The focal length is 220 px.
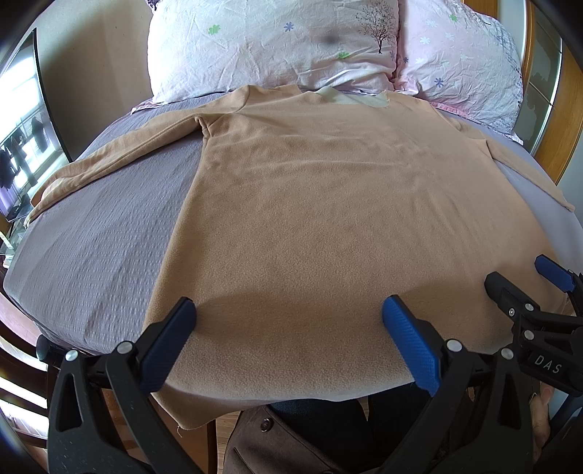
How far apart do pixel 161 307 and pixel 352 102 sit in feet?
1.180

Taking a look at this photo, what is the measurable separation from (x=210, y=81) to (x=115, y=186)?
0.259 meters

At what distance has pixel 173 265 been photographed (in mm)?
119

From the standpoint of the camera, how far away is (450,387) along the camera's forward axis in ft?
0.145

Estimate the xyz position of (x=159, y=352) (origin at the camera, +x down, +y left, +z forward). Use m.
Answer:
(0.043, 0.050, 0.067)

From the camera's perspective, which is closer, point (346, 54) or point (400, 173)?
point (400, 173)

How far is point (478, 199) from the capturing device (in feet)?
0.549

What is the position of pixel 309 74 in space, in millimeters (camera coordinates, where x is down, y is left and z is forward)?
(-288, -34, 315)

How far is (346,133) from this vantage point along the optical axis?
220 mm

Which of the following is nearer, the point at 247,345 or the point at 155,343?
the point at 155,343

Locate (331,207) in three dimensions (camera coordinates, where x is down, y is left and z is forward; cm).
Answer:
(-2.2, -2.8, 15.1)

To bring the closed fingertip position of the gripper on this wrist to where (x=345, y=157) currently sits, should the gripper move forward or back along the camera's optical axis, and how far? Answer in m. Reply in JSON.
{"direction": "forward", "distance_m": 0.059}

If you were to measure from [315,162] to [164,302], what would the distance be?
15.3 cm

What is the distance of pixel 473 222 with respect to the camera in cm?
14.7

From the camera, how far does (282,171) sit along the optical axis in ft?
0.568

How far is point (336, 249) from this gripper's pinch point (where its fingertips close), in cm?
4.0

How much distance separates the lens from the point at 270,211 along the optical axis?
0.484 ft

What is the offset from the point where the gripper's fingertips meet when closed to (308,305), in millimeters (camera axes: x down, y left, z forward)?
(-1, -10, -19)

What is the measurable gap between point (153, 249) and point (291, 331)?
0.339 ft

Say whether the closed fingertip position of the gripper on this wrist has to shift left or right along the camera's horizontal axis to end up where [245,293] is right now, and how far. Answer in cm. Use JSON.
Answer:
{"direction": "left", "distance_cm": 2.3}

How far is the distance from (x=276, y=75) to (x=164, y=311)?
382 mm

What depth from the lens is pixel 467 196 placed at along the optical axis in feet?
0.553

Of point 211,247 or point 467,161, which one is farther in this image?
point 467,161

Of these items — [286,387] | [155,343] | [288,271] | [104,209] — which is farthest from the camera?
[104,209]

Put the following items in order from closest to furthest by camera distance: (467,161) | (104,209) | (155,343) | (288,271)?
(155,343) < (288,271) < (104,209) < (467,161)

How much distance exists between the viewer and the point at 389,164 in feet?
0.617

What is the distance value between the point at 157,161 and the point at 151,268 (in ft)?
0.443
